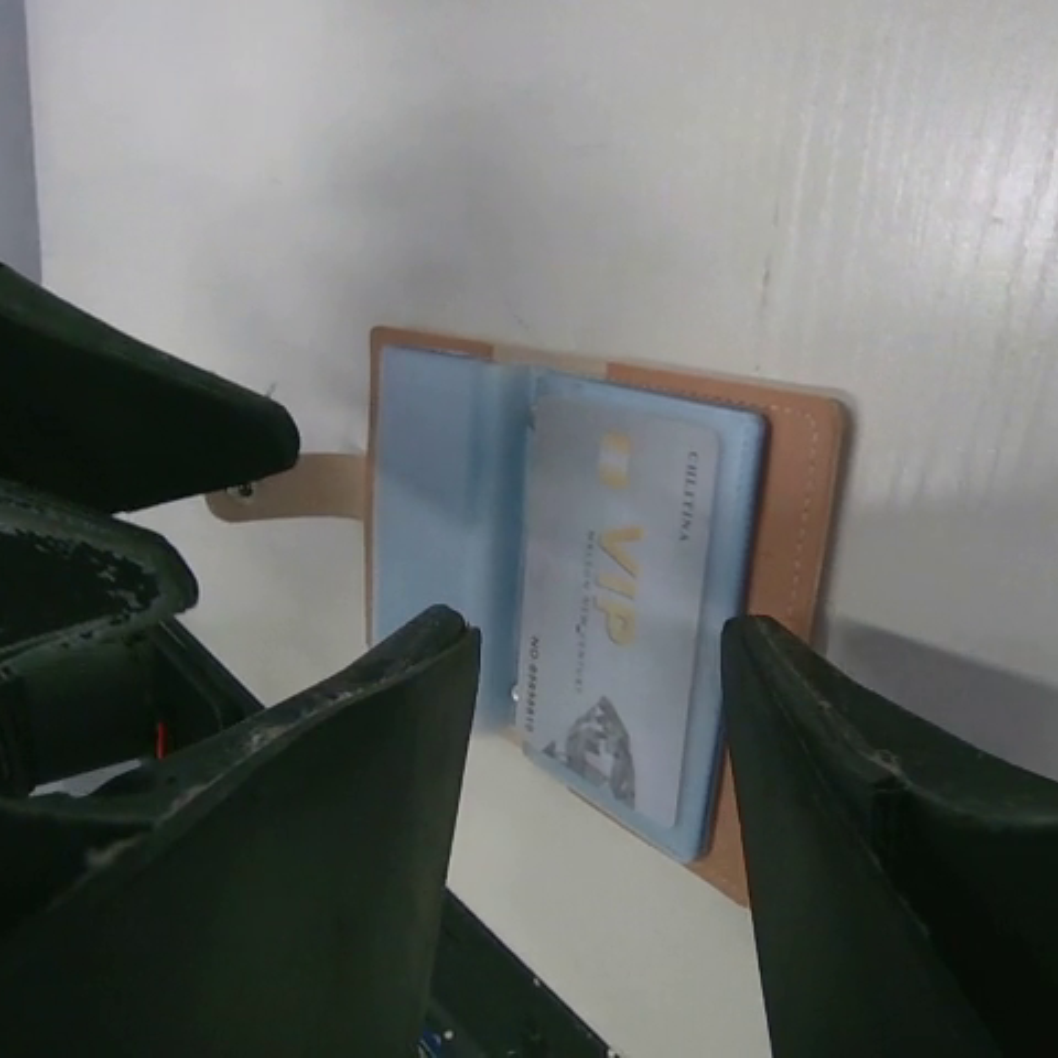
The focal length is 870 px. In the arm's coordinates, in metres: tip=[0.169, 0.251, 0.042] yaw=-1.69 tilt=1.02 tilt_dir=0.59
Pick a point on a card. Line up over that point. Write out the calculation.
Card: at (631, 585)
Going straight down, the gripper lands at: (716, 599)
Gap right in the image ~ -0.023 m
Gap up in the image ~ -0.002 m
Image right, in the arm's axes = (cos(yaw), sin(yaw)) = (cos(-1.69), sin(-1.69)) = (-0.119, -0.993)
Image up, in the arm's axes = (-sin(yaw), cos(yaw)) = (0.993, -0.119)
Move = gap right * image right + gap up * image up = -0.023 * (-0.119, -0.993) + (-0.002) * (0.993, -0.119) = (0.001, 0.023) m
Goal = tip + move = (0.169, 0.251) + (0.001, 0.023) = (0.170, 0.274) m
Distance to move = sqrt(0.001**2 + 0.023**2) = 0.023 m
Lined up before the move (within 0.02 m)? 0.023 >= 0.02, so no
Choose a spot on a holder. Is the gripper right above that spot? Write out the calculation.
Holder: at (428, 499)
Going straight down, the gripper lands at: (716, 599)
Gap right in the image ~ -0.102 m
Gap up in the image ~ 0.009 m
Image right, in the arm's axes = (cos(yaw), sin(yaw)) = (cos(-1.69), sin(-1.69)) = (-0.119, -0.993)
Image up, in the arm's axes = (-sin(yaw), cos(yaw)) = (0.993, -0.119)
Move = gap right * image right + gap up * image up = -0.102 * (-0.119, -0.993) + 0.009 * (0.993, -0.119) = (0.021, 0.100) m
Goal = tip + move = (0.169, 0.251) + (0.021, 0.100) = (0.190, 0.351) m
Distance to move = sqrt(0.021**2 + 0.100**2) = 0.102 m
Lined up (within 0.02 m)? 0.102 >= 0.02, so no
